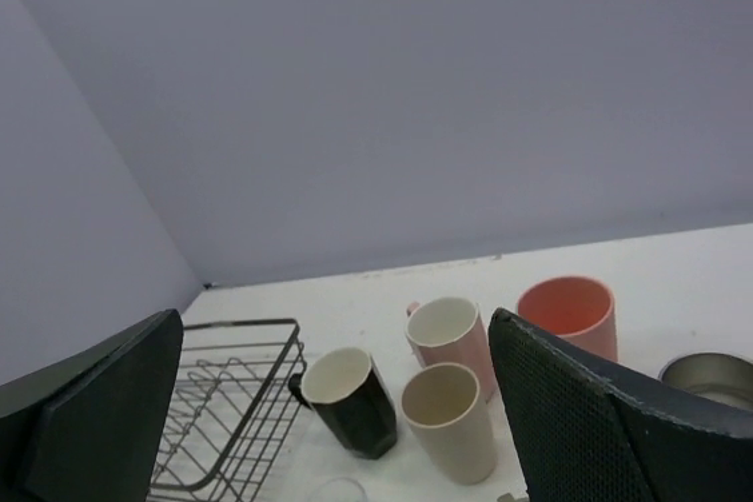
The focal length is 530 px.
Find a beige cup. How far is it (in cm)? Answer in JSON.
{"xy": [442, 405], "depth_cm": 53.6}
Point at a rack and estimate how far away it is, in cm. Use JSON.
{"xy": [196, 458], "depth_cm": 71.1}
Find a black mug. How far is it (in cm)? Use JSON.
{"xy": [342, 386], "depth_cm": 57.9}
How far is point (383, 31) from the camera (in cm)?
70.9
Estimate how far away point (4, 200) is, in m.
0.866
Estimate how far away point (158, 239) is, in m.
1.123
